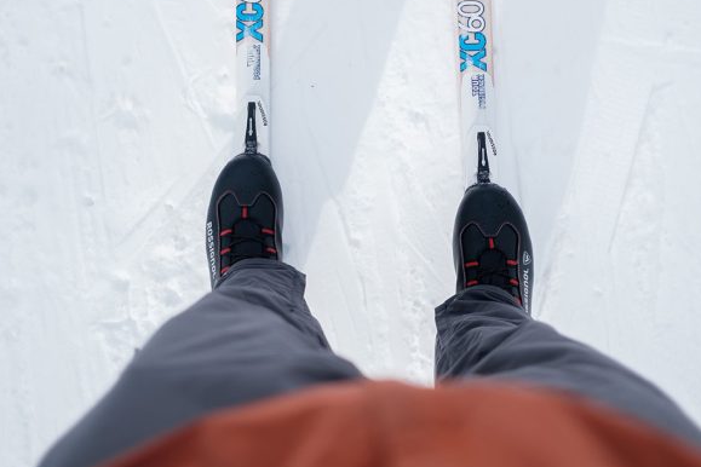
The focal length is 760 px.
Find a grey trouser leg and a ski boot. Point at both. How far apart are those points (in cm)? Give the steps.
Grey trouser leg: pixel (546, 361), depth ≈ 68.1 cm
Ski boot: pixel (243, 212), depth ≈ 98.2 cm
Difference in the image plane ≈ 34.0 cm
Depth difference = 98.2 − 68.1 = 30.1 cm
Straight-line distance = √(difference in the image plane² + depth difference²) = √(34.0² + 30.1²) = 45.4 cm
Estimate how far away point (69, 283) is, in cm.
101.1
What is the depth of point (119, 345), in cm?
100.5
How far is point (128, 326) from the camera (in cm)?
100.8
